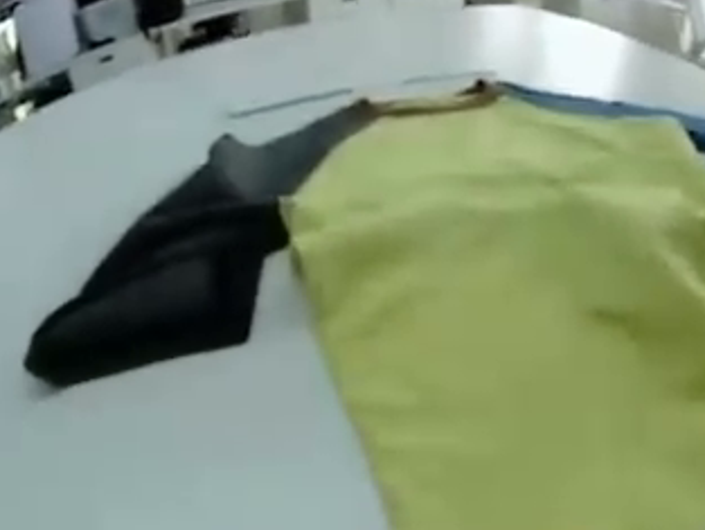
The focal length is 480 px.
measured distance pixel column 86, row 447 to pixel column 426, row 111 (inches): 13.3
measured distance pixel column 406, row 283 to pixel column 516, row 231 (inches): 2.5
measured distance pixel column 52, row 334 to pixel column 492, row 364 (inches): 8.4
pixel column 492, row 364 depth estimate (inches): 7.1
